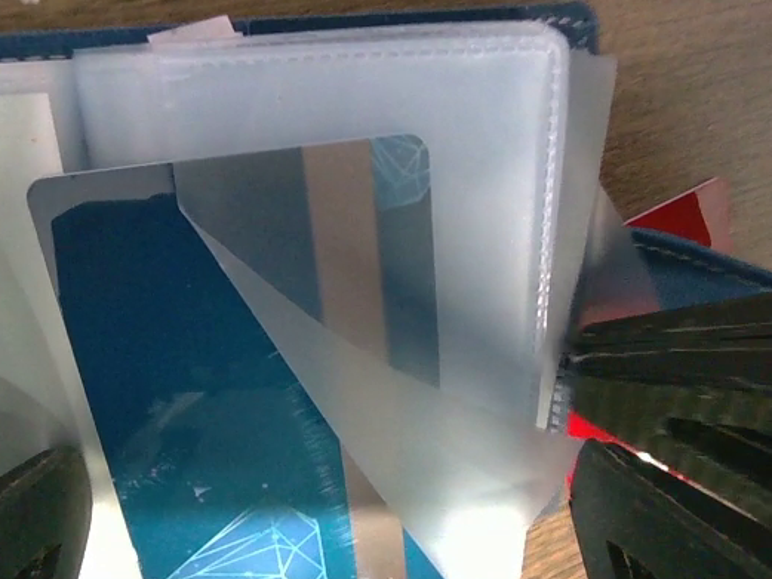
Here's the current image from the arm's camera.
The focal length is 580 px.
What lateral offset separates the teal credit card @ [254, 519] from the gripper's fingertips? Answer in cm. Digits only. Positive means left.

1.3

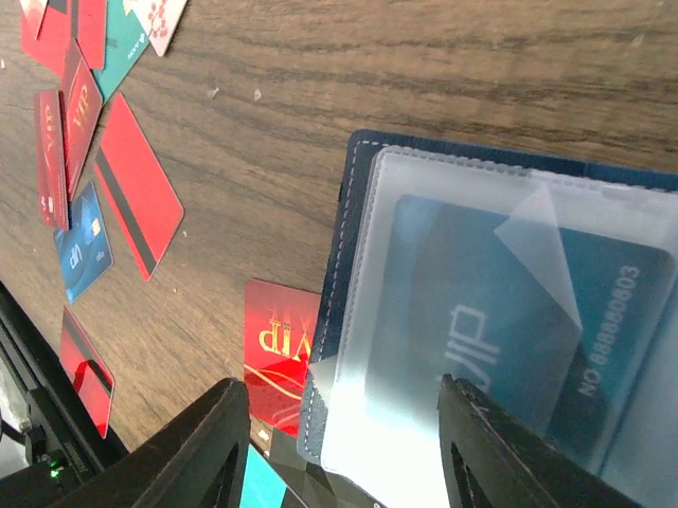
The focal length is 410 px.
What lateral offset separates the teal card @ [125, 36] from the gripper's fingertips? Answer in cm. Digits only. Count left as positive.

10.7

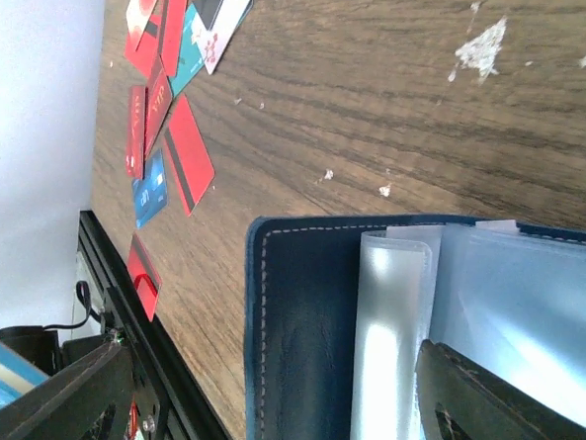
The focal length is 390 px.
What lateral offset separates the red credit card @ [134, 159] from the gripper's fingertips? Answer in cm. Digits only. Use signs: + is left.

14.4

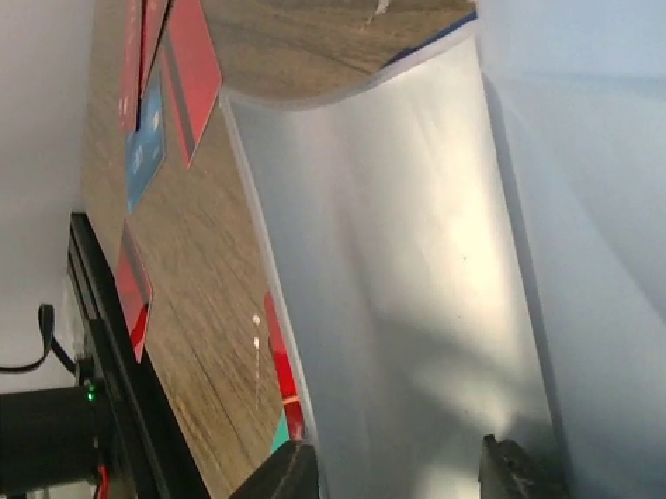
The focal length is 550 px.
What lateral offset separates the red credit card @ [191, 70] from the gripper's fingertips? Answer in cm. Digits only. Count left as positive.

9.6

